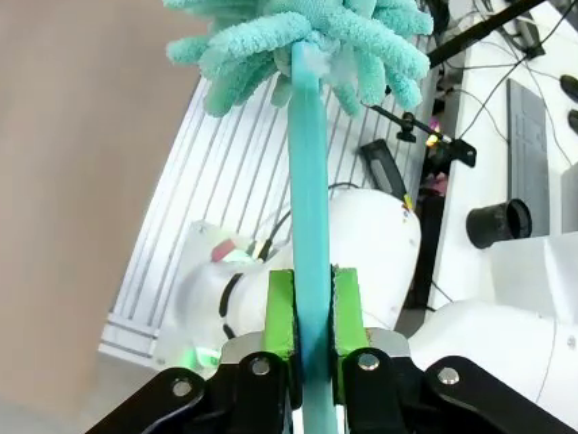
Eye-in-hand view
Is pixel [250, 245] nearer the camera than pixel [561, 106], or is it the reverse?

Closer: pixel [250, 245]

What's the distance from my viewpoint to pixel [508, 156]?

Maybe 39.1 in.

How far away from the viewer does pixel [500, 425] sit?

3.4 in, roughly.

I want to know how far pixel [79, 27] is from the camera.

Estimated at 22.6 in.

